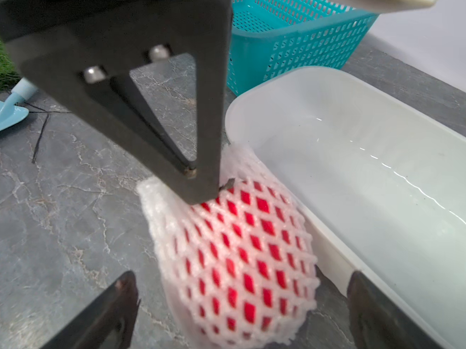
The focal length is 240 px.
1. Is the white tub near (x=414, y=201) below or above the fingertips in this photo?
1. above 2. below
1
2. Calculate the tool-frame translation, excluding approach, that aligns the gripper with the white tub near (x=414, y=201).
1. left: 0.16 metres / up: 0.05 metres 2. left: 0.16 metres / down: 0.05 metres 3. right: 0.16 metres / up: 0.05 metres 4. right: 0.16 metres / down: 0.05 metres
4
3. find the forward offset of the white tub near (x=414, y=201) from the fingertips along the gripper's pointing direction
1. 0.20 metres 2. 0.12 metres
2
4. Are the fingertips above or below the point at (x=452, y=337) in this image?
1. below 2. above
2
